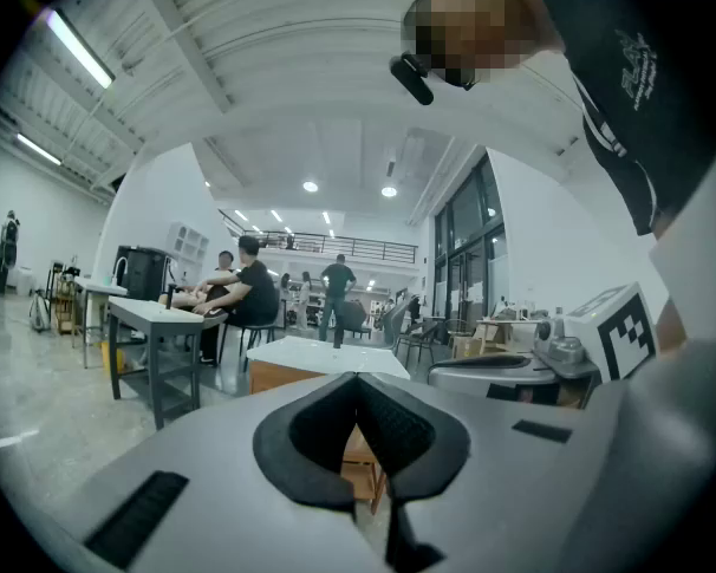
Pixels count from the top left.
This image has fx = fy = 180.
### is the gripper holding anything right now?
no, there's nothing between its black jaws.

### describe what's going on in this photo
it's a wide fisheye view of a big white indoor space with a high ceiling and an upper level with a railing. a couple of people are sitting on the left, someone is standing further back, and another person leans in close at the top right. there are tables and chairs around the room, with tall dark-framed windows on the right.

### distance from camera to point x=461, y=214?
4.37m

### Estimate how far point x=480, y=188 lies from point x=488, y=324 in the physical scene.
3.32m

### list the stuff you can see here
there are people, tables, chairs, ceiling lights, tall windows, a railing, a black and white marker and the gripper's black jaws.

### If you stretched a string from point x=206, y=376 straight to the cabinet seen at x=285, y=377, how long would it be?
1.08m

